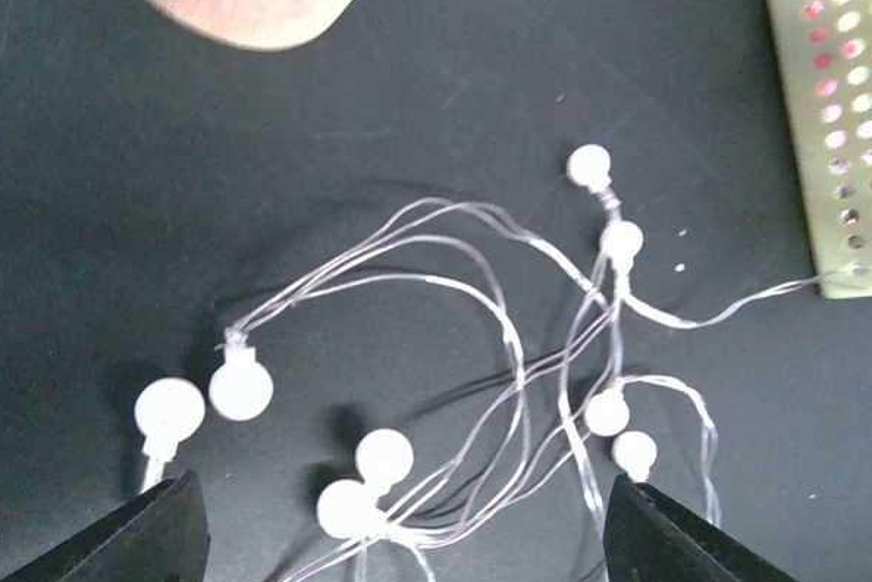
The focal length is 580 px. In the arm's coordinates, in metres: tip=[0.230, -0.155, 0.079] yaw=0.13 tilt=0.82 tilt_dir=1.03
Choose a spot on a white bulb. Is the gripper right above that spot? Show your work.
White bulb: pixel (348, 513)
Going straight down, the gripper lands at: (262, 470)
Gap right in the image ≈ 0.022 m
Gap up in the image ≈ -0.012 m
Image right, in the arm's axes = (cos(yaw), sin(yaw)) = (cos(0.13), sin(0.13)) = (0.992, 0.130)
Image up, in the arm's axes = (-sin(yaw), cos(yaw)) = (-0.130, 0.992)
Move = gap right × image right + gap up × image up = 0.022 × (0.992, 0.130) + (-0.012) × (-0.130, 0.992) = (0.023, -0.009) m
Goal = tip + move = (0.230, -0.155) + (0.023, -0.009) = (0.253, -0.164) m
Distance to move = √(0.023² + (-0.009)²) = 0.025 m
Lined up (within 0.02 m)? 0.025 ≥ 0.02, so no
